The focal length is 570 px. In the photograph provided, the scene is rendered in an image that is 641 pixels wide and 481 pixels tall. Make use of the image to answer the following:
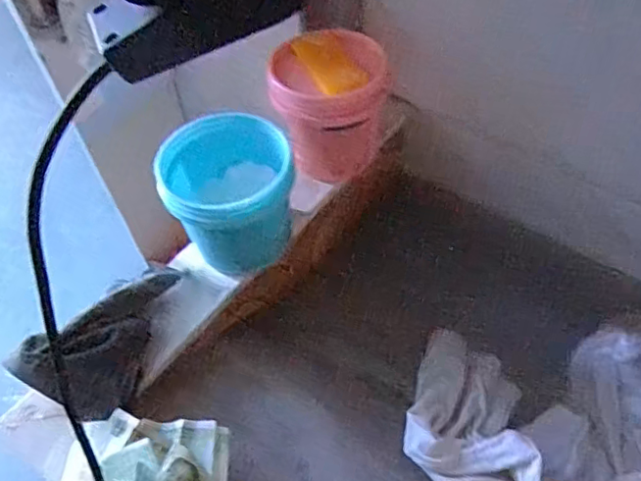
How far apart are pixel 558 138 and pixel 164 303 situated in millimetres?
476

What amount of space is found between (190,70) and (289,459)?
0.799 m

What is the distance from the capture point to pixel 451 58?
26.92 inches

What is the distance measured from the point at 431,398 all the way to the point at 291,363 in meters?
0.152

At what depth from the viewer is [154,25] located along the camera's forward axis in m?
0.181

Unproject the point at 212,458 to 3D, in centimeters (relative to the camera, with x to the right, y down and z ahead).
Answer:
(-8.8, 17.7, 46.1)

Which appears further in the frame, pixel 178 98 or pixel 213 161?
pixel 178 98

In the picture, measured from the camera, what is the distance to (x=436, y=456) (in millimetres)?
526

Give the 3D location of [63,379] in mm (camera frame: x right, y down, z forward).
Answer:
(-214, 115, 474)

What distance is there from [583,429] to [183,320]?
420 mm

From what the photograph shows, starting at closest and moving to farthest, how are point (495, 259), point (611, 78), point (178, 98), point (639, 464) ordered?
point (639, 464), point (611, 78), point (495, 259), point (178, 98)

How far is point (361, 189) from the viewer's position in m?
0.736

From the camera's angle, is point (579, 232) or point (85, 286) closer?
point (85, 286)

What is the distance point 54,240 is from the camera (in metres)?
0.527

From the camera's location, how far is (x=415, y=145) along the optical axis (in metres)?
0.720

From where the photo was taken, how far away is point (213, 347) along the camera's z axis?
1.938 feet

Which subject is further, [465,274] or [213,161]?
[465,274]

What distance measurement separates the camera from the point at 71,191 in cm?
52.0

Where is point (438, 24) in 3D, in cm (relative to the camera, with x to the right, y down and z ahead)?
(13.9, -25.5, 67.1)

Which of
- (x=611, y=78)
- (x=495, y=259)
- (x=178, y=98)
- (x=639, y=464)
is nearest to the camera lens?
(x=639, y=464)

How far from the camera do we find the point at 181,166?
55.3cm

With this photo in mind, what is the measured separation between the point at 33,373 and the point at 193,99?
2.422 feet

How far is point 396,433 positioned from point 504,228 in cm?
29.1
